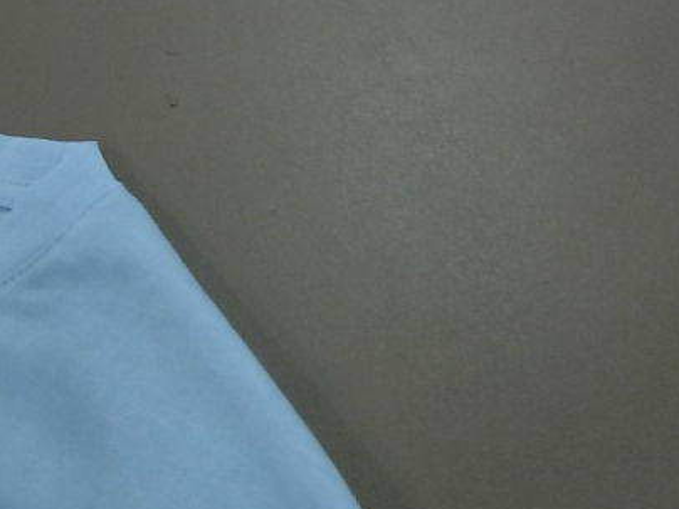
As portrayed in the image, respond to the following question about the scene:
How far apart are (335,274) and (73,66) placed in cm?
11.3

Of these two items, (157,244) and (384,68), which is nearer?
(157,244)

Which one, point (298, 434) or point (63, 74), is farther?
point (63, 74)

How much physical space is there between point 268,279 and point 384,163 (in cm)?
4.8

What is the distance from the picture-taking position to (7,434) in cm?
19.4

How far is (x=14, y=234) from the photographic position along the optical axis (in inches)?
8.60

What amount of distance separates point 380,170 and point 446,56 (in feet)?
0.156

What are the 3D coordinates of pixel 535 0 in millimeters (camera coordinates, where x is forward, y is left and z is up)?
(250, -64, 84)

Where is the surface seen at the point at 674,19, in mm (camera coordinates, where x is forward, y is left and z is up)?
(244, -108, 76)

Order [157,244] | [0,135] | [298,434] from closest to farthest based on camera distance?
[298,434] < [157,244] < [0,135]

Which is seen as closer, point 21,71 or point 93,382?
point 93,382

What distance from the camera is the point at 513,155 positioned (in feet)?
0.734

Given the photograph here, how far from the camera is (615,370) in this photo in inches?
7.65

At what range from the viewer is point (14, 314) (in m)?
0.209

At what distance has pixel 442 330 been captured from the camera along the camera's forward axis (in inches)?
7.93

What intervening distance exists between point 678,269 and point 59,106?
18.7 centimetres

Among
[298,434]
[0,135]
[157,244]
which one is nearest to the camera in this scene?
[298,434]

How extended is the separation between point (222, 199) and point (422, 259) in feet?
0.196

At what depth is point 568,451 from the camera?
0.611 ft

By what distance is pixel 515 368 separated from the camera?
7.71 inches

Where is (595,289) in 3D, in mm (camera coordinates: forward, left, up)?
(204, -67, -9)

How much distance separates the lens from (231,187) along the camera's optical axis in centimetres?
22.4

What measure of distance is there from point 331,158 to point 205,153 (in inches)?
1.48
